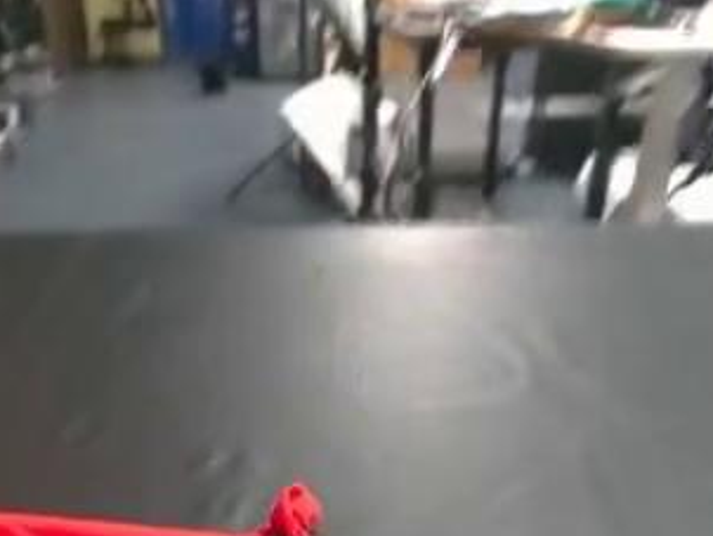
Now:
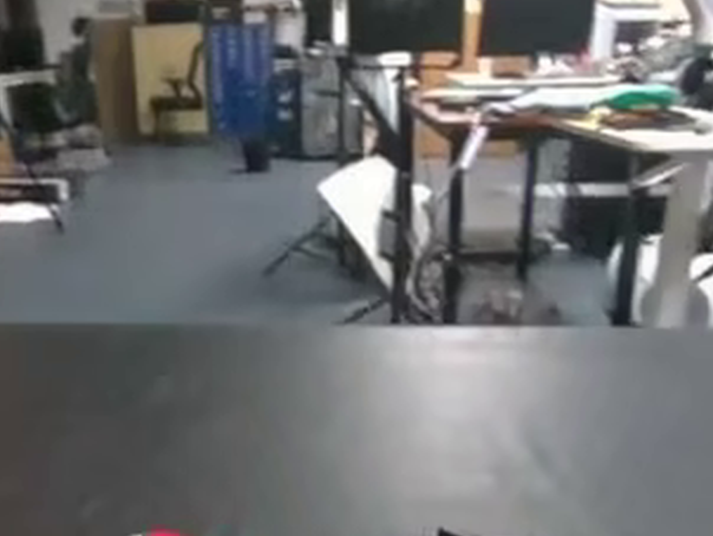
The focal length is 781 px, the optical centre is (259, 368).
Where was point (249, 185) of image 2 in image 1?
[206, 107]
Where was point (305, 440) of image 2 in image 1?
[304, 348]
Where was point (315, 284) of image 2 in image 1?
[279, 207]
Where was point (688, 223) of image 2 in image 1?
[669, 128]
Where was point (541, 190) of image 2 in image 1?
[508, 111]
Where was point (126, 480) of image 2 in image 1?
[103, 397]
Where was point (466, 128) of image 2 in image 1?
[436, 38]
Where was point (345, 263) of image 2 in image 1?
[308, 187]
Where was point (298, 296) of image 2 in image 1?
[262, 221]
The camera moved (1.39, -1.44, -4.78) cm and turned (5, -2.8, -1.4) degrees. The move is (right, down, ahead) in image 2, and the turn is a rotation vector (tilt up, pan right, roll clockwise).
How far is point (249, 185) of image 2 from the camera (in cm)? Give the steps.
Same point in image 1: (206, 107)
Lens distortion: small
Corrected for the turn = (206, 107) rotated by (-5, 2.8, 1.4) degrees = (251, 181)
Shift in y = 181 - 185 = -4 px, too small to triangulate
Depth by eye ≈ 517.3 cm
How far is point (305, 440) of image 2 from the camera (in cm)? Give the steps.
Same point in image 1: (304, 348)
Lens distortion: small
Corrected for the turn = (304, 348) rotated by (-5, 2.8, 1.4) degrees = (342, 418)
Shift in x = 342 - 305 = 37 px
Pixels from centre = 342 - 259 = 83 px
Depth = (focal length × move right - pixels from centre × move ahead) / shift = (781 × 1.39 - 83 × (-4.78)) / 37 = (1085.59 - (-396.74)) / 37 = 1482.33 / 37 = 40.1 cm
